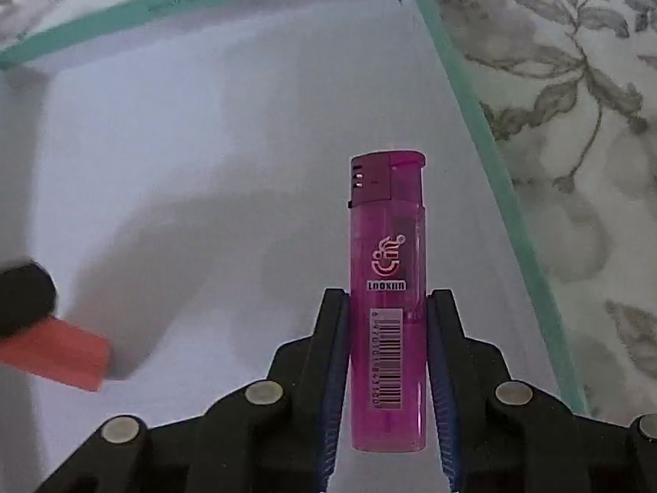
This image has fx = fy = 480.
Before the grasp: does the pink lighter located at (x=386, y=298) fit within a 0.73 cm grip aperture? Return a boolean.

False

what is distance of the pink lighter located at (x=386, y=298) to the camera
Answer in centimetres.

Approx. 11.1 cm.

